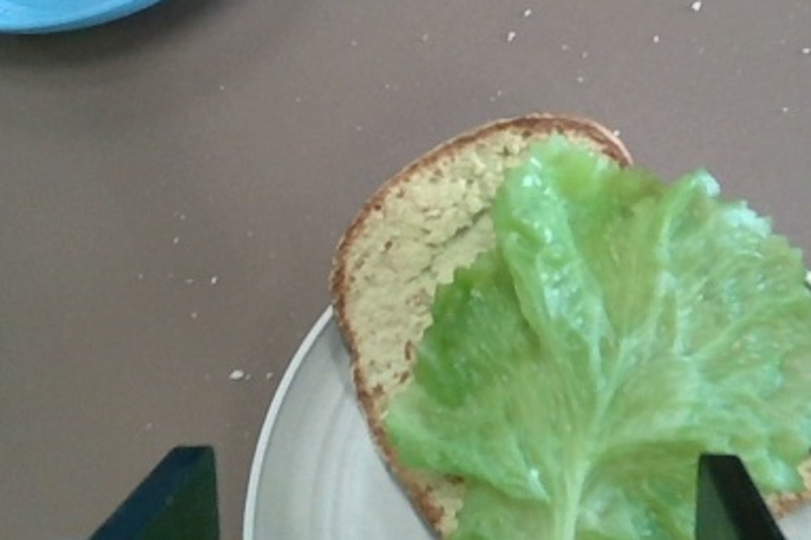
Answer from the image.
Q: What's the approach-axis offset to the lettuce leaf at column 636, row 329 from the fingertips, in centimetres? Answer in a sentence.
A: In the pointing direction, the distance still to close between the jaws and the lettuce leaf at column 636, row 329 is 6.2 centimetres.
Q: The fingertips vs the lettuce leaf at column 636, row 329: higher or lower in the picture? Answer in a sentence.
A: In the picture, the fingertips appear lower than the lettuce leaf at column 636, row 329.
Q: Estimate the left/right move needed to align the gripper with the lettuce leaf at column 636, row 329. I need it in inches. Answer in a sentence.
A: Lining my fingers up with the lettuce leaf at column 636, row 329 takes a sideways move of 1.7 inches to the right.
